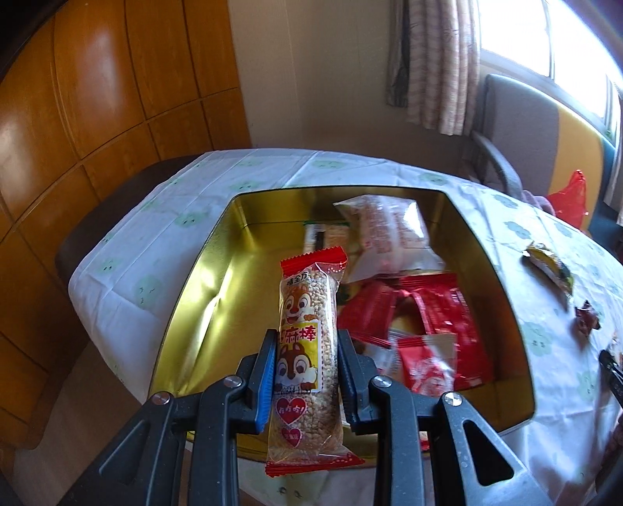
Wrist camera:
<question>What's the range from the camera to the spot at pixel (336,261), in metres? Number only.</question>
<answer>0.129</answer>
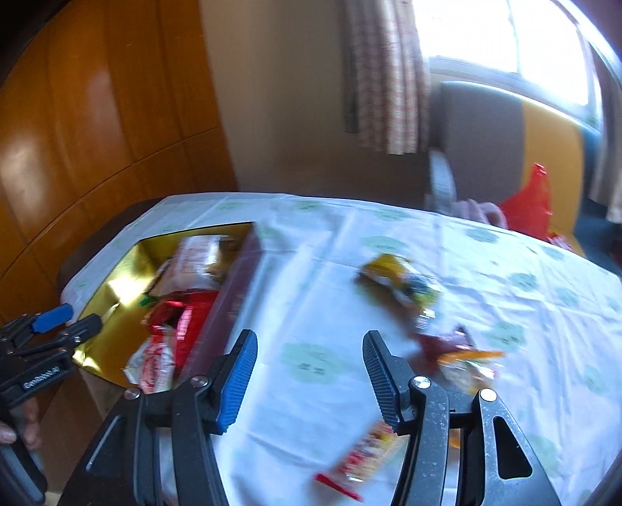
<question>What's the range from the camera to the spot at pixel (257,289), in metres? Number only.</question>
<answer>0.311</answer>
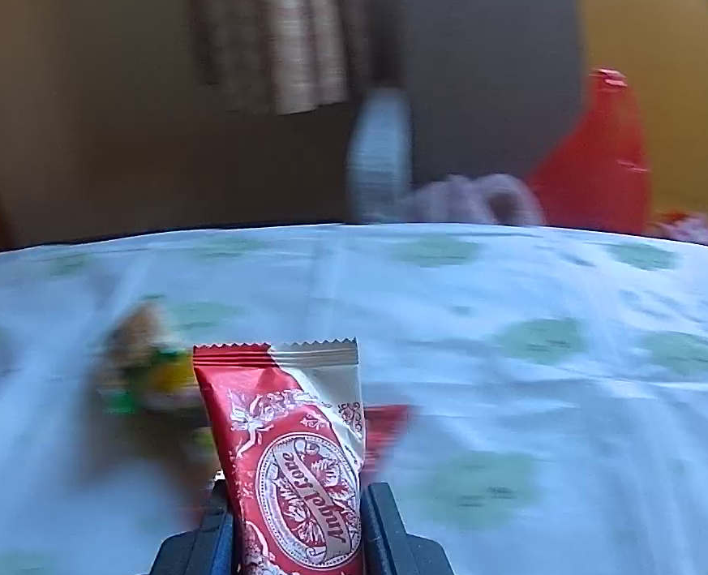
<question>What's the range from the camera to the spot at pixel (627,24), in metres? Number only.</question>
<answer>0.798</answer>
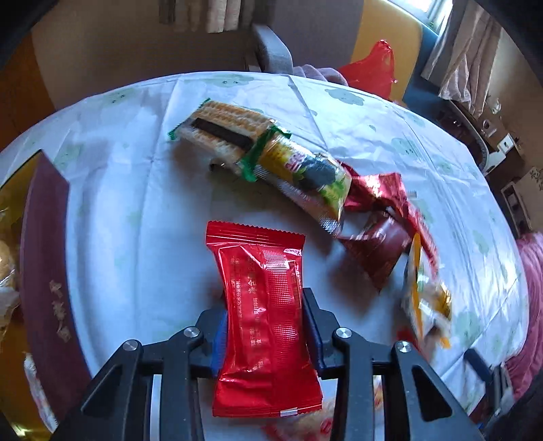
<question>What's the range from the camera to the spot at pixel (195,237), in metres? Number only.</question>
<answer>0.138</answer>
